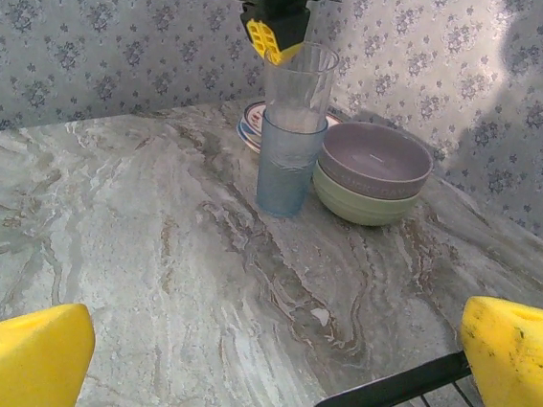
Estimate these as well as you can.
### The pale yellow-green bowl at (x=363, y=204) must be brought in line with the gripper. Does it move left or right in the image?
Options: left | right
left

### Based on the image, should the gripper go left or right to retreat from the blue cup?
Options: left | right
left

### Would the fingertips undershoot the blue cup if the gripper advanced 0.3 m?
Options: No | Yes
Yes

